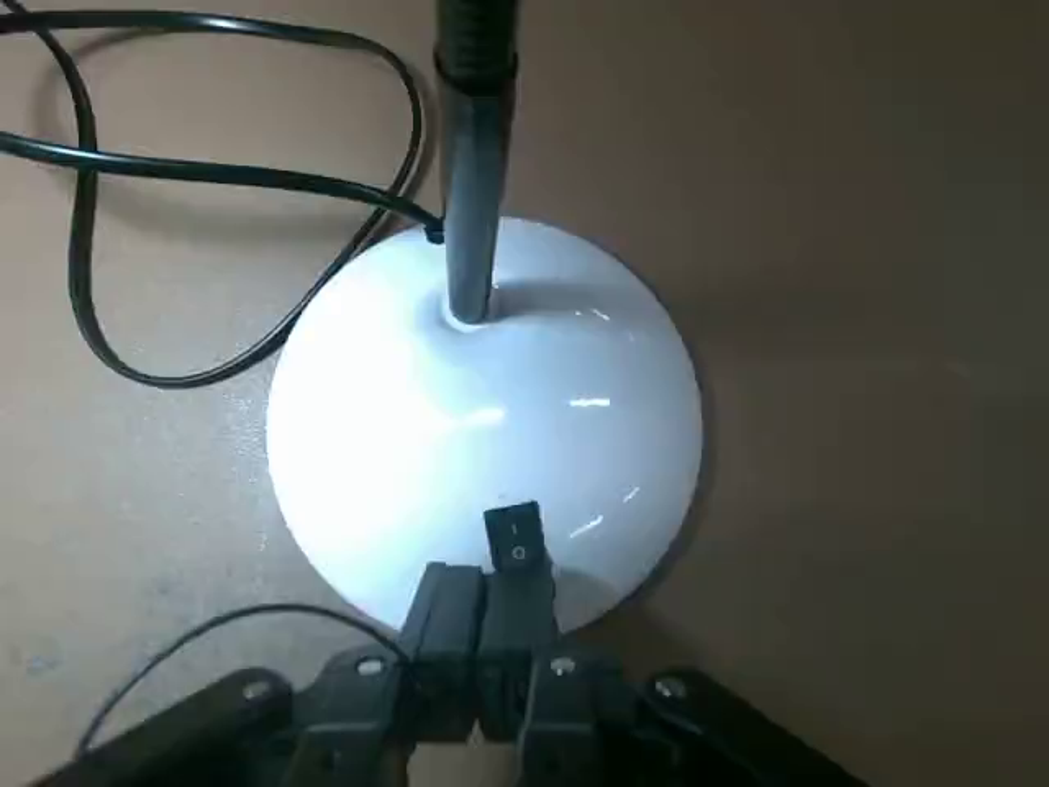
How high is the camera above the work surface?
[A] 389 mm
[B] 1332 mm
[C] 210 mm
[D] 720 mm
C

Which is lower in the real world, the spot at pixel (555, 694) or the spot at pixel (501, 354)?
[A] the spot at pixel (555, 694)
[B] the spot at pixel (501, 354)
B

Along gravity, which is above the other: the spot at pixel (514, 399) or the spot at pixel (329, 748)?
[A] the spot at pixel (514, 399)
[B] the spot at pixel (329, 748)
B

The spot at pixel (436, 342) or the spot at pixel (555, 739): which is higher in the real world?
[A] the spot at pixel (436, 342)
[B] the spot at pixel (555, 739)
B

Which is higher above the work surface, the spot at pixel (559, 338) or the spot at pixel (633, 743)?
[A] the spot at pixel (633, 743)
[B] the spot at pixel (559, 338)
A

